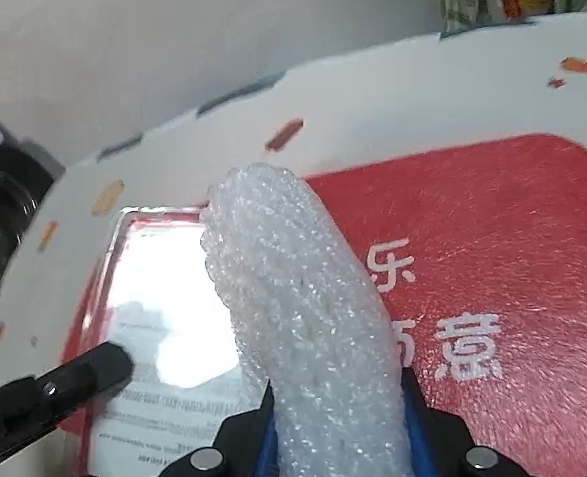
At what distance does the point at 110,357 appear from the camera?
0.553 feet

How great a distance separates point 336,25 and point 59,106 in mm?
805

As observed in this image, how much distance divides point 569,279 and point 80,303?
34.5 cm

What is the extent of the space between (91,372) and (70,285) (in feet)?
0.713

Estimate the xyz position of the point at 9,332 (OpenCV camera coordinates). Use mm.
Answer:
(-319, 91, 364)

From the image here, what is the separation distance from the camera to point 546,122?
194mm

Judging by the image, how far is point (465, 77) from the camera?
0.829ft

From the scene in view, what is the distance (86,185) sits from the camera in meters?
0.468

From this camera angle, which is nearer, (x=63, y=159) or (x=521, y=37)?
(x=521, y=37)

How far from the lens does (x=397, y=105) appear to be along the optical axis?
0.872 ft

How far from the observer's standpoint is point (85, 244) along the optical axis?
37.2 centimetres

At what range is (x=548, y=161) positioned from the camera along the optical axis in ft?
0.585

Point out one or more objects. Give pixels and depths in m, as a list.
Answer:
- table mat [541,77]: 0.218 m

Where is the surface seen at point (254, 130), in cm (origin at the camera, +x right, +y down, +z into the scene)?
(-3.4, -9.1, 33.6)

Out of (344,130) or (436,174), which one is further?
(344,130)

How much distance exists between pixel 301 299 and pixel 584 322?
4.51 inches

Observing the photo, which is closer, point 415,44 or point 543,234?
point 543,234

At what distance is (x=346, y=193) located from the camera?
0.765ft
